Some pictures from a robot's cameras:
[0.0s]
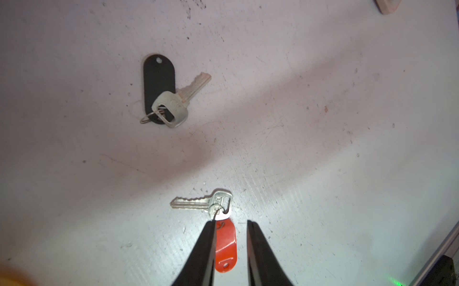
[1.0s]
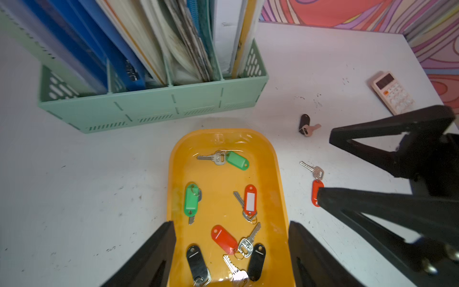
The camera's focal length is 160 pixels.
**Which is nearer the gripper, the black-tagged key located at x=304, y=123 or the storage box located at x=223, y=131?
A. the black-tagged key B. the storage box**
B

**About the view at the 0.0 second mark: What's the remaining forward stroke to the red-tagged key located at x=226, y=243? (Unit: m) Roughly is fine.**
0.03 meters

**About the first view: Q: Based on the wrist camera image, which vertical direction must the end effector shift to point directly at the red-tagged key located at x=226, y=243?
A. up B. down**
B

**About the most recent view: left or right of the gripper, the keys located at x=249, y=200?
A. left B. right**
B

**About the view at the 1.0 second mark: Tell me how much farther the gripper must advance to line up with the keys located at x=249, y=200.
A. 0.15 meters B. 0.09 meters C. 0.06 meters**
A

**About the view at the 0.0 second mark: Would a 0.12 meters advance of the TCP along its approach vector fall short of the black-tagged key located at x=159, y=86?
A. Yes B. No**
B

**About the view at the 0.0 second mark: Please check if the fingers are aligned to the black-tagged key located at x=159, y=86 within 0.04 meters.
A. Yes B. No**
B

